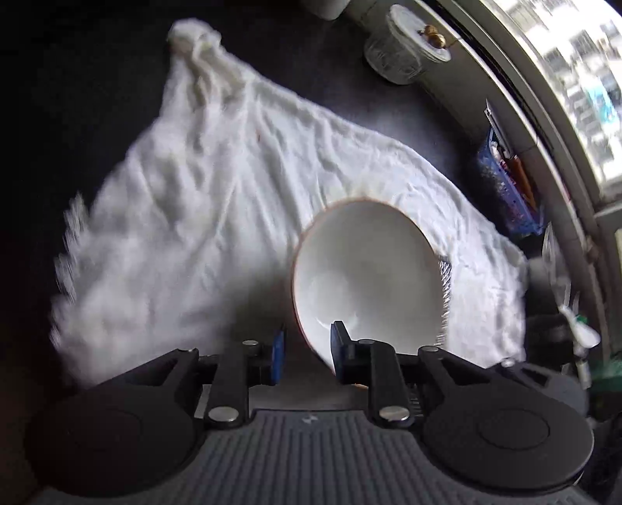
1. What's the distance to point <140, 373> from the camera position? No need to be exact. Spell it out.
seventy millimetres
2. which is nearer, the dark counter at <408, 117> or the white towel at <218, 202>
the white towel
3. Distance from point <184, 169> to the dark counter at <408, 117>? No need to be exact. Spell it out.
two hundred eighty-seven millimetres
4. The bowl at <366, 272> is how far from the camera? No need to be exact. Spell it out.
one hundred eighty-six millimetres
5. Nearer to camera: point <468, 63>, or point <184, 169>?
point <184, 169>
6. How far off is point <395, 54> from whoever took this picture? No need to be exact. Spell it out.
two hundred ninety-one millimetres
